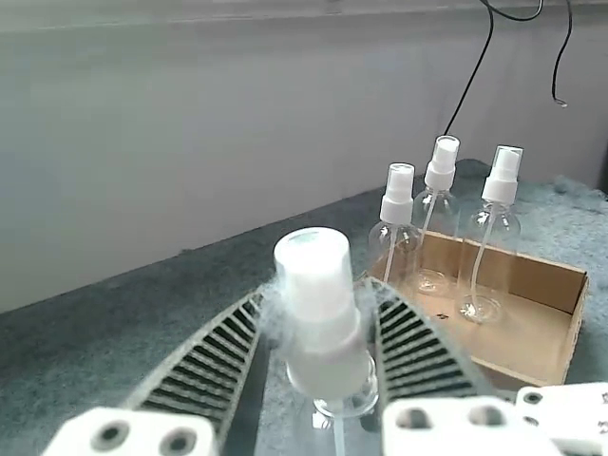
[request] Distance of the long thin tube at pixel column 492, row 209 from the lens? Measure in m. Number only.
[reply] 0.328
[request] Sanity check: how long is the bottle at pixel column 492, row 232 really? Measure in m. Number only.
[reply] 0.147
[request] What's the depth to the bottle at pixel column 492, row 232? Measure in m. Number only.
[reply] 0.333
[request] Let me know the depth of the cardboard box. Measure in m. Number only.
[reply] 0.333
